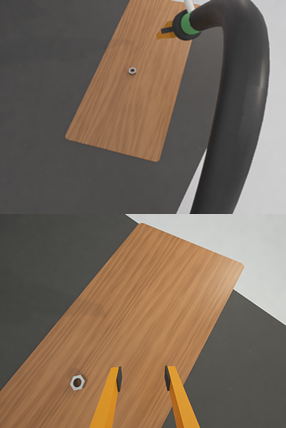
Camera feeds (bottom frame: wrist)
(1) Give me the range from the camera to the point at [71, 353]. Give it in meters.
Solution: Roughly 0.223 meters from the viewpoint.
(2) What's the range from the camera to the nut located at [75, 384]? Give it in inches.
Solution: I'd estimate 8.0 inches.
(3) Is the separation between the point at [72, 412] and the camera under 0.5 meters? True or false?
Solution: True.
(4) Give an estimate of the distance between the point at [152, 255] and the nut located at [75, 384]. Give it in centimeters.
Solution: They're about 26.4 centimeters apart.
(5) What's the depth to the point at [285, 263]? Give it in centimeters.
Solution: Looks like 115.7 centimeters.
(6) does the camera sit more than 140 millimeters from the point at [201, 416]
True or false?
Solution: True.
